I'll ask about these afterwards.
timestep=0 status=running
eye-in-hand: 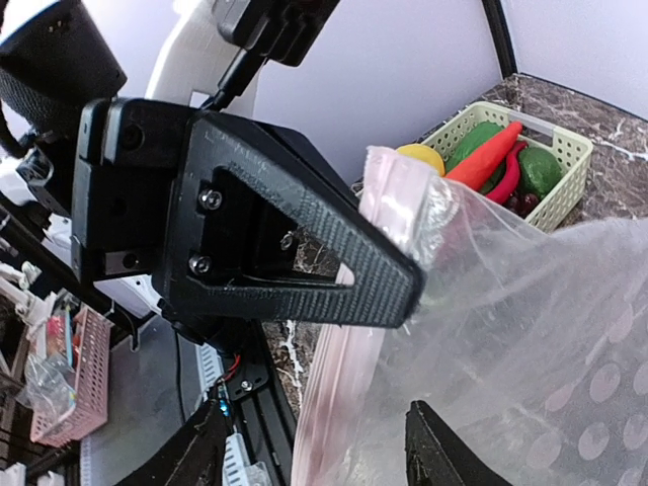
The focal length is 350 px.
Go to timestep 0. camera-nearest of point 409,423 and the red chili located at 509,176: point 409,423
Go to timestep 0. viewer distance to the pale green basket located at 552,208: 33.1 centimeters
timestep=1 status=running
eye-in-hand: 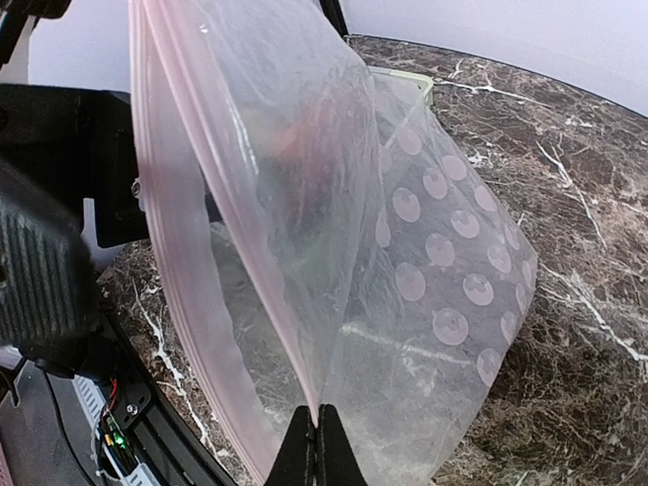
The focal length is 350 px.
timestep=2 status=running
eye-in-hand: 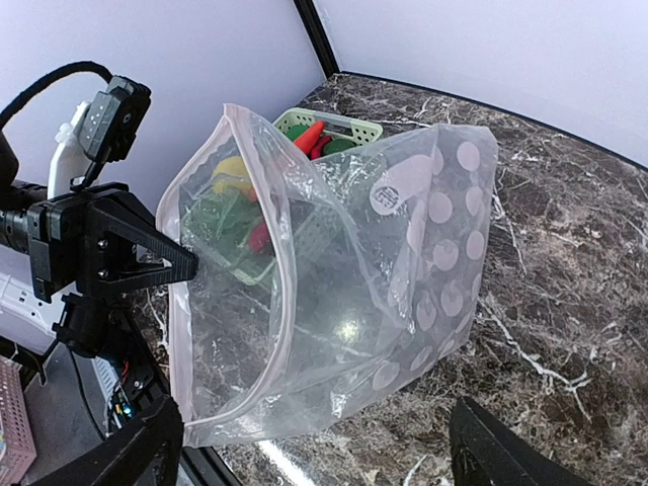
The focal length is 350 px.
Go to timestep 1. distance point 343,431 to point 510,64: 64.6 centimeters
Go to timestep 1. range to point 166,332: 40.5 centimeters
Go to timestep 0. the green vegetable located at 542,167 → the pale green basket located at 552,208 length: 6.2 centimeters
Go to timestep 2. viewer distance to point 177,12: 52.4 centimeters
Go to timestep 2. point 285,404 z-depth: 19.9 centimeters
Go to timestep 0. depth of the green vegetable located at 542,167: 35.9 centimeters
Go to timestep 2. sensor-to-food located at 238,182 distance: 19.3 centimeters
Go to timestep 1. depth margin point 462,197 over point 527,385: 11.0 centimeters
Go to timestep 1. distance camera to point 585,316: 26.3 centimeters
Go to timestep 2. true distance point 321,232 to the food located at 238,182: 5.5 centimeters
